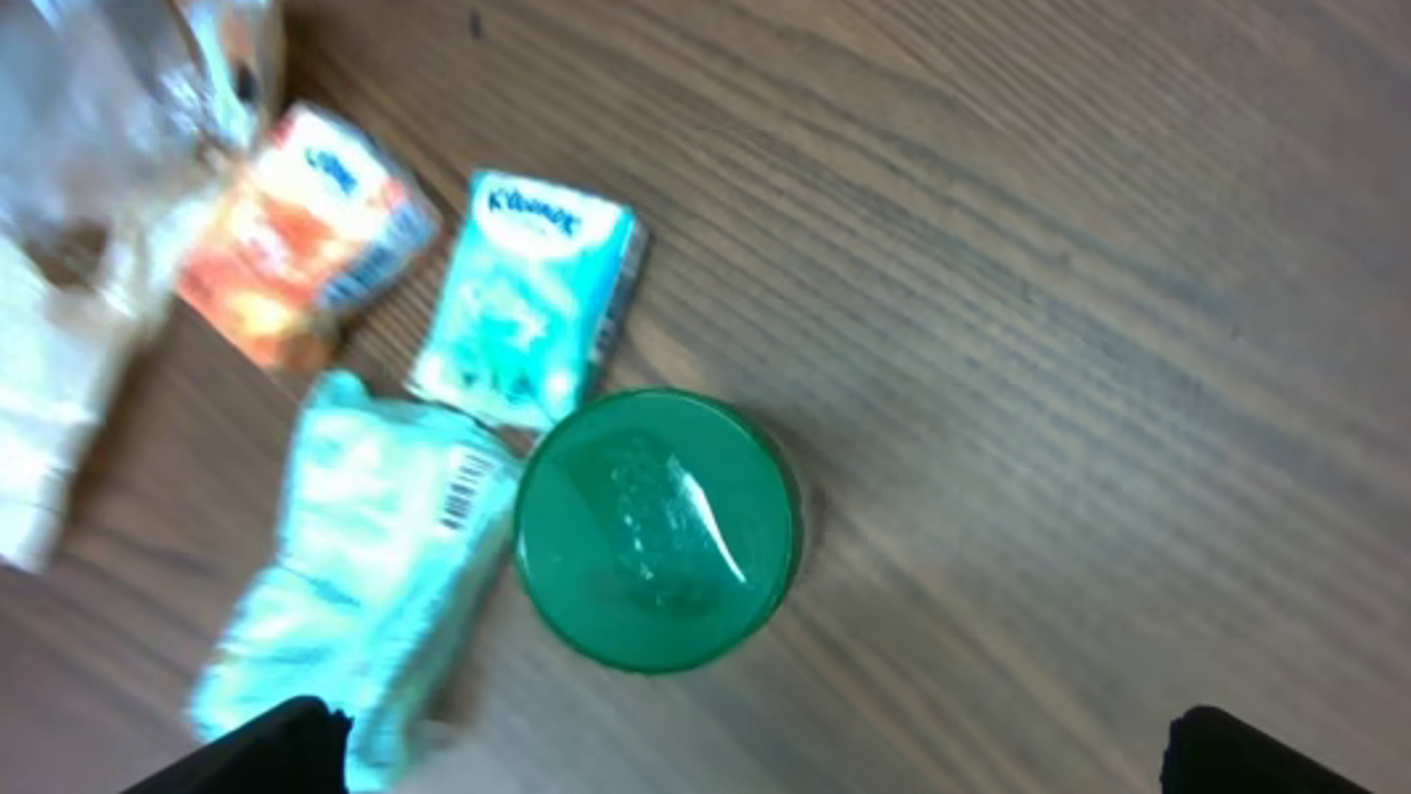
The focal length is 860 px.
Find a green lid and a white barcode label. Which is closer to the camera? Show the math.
Green lid: at (663, 530), depth ≈ 19.4 cm
White barcode label: at (475, 467), depth ≈ 26.6 cm
Compare the depths: 19.4 < 26.6
Closer: green lid
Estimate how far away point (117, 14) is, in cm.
26.5
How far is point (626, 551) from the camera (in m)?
0.20
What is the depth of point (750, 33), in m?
0.29
